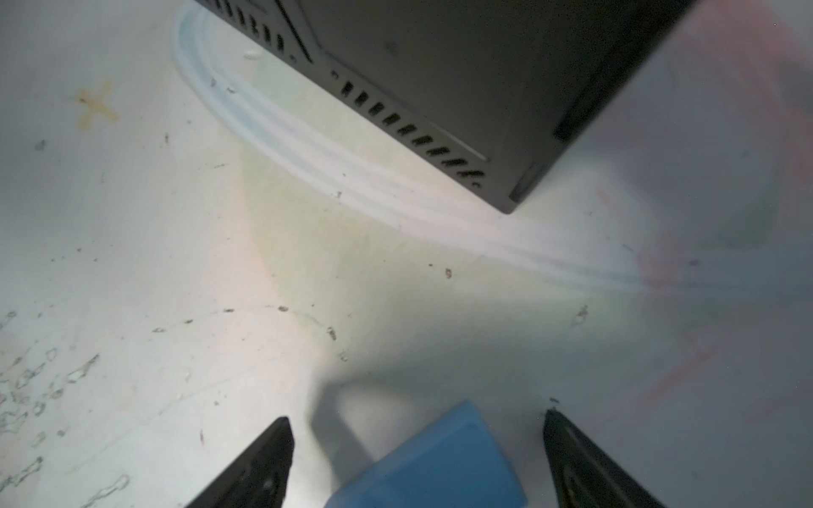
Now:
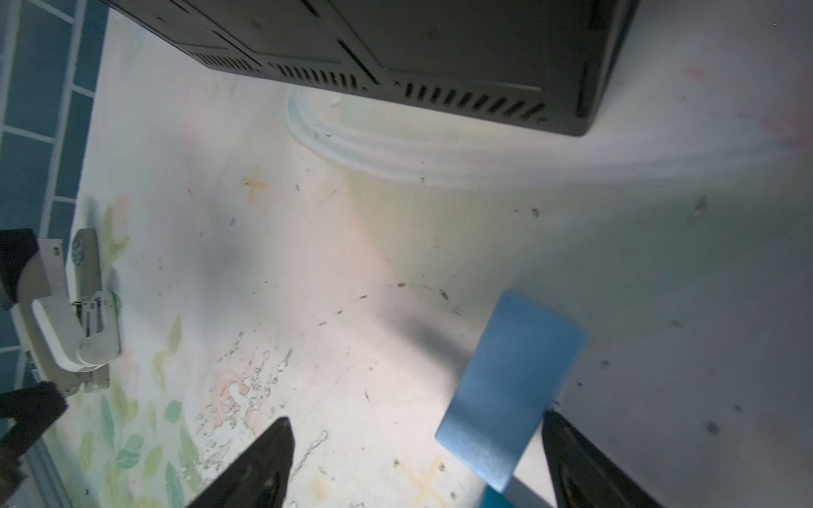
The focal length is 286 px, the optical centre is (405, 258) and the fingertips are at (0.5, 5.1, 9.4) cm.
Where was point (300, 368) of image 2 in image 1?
[106, 384]
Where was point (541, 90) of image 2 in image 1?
[486, 161]
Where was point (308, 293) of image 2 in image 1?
[146, 284]
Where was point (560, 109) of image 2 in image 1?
[497, 184]
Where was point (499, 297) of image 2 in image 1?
[392, 351]
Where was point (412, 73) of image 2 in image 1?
[355, 73]
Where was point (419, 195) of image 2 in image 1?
[330, 210]
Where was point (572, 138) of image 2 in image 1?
[498, 212]
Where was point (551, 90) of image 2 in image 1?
[494, 165]
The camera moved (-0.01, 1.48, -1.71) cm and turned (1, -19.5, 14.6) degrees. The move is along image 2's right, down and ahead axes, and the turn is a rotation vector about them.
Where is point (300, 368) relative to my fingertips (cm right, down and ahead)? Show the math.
Same point in image 1: (106, 384)
Lens distortion: small
With the camera's turn undone = (106, 384) rotated by (-1, 19.5, -14.6) degrees = (289, 408)
Parallax in y = 408 − 368 = 40 px
Pixels from centre = 408 − 258 = 150 px
Depth = (focal length × move down − pixels from centre × move ahead) / parallax = (286 × 1.48 − 150 × (-1.71)) / 40 = (423.28 − (-256.5)) / 40 = 679.78 / 40 = 17.0 cm
Right of the camera ≈ -6.3 cm
Down from the camera ≈ 6.1 cm
Offset = (right, down, depth) − fingertips = (-6.3, 6.1, 17.0) − (0.5, 5.1, 9.4) = (-6.8, 1.0, 7.6) cm
Between the fingers? no
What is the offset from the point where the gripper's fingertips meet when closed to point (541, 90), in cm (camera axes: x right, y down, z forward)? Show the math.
Same point in image 1: (486, 161)
Lens distortion: small
With the camera's turn undone = (486, 161) rotated by (-1, 19.5, -14.6) degrees = (572, 118)
Parallax in x = 572 − 541 = 31 px
Pixels from centre = 572 − 405 = 167 px
Depth = (focal length × move right − pixels from centre × move ahead) / parallax = (286 × (-0.01) − 167 × (-1.71)) / 31 = (-2.86 − (-285.57)) / 31 = 282.71 / 31 = 9.1 cm
Right of the camera ≈ 4.3 cm
Down from the camera ≈ -5.0 cm
Offset = (right, down, depth) − fingertips = (4.3, -5.0, 9.1) − (0.5, 5.1, 9.4) = (3.8, -10.1, -0.3) cm
Between the fingers? no
